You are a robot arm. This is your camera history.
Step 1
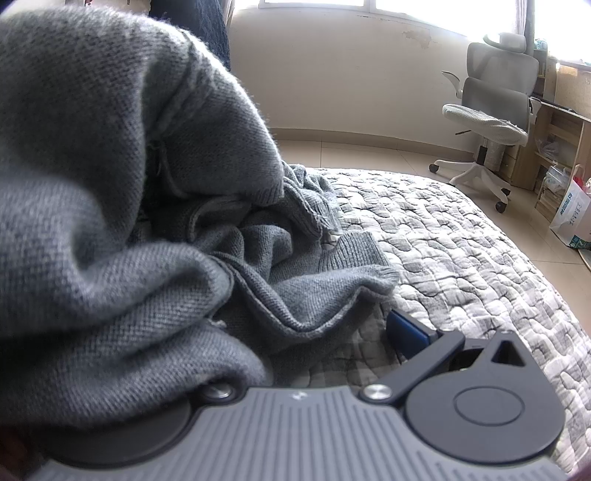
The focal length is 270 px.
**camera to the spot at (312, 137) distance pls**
About 1.97 metres.

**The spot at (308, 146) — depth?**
About 1.86 metres.

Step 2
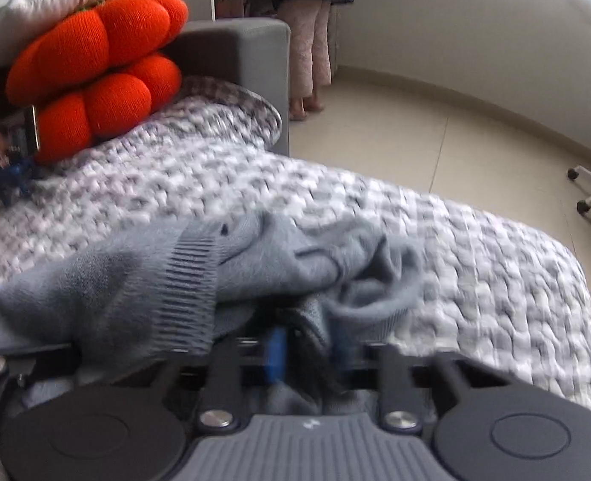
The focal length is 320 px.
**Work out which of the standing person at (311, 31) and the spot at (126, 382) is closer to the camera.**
The spot at (126, 382).

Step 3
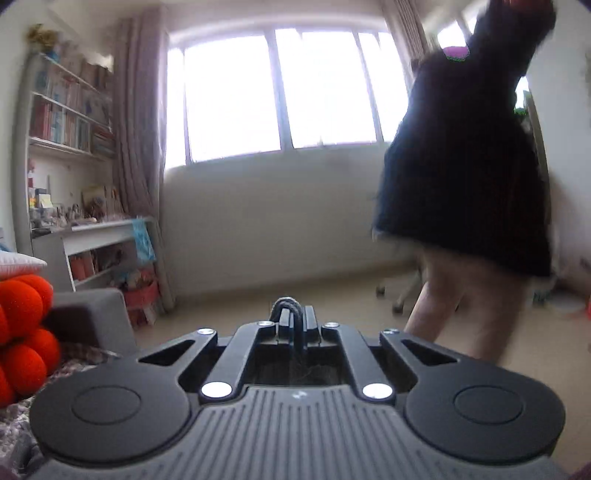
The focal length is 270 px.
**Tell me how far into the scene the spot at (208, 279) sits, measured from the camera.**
About 2.05 metres.

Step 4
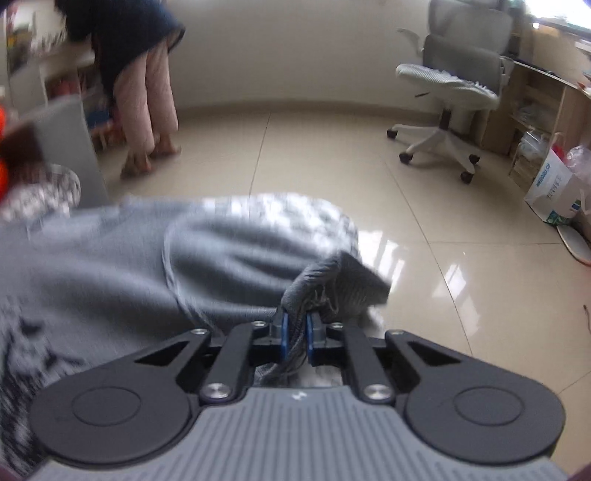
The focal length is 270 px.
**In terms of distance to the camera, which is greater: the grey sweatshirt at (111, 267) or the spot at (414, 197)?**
The spot at (414, 197).

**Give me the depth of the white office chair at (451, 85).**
About 0.86 metres.

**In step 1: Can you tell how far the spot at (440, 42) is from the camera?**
About 1.40 metres.

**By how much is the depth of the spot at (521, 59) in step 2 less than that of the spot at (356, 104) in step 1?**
0.57 metres.

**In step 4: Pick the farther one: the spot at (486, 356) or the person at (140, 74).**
The person at (140, 74).

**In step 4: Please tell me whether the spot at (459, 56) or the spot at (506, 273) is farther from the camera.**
The spot at (459, 56).

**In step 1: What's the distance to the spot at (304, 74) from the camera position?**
About 1.71 metres.

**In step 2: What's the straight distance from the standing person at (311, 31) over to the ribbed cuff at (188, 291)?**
About 1.33 metres.

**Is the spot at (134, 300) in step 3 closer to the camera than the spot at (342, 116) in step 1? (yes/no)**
Yes.

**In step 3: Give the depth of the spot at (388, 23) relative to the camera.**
About 1.82 metres.

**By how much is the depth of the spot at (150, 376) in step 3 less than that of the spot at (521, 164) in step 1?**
1.41 metres.

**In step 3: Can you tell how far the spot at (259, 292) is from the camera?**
About 2.09 metres.

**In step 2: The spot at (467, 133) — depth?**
About 1.35 metres.

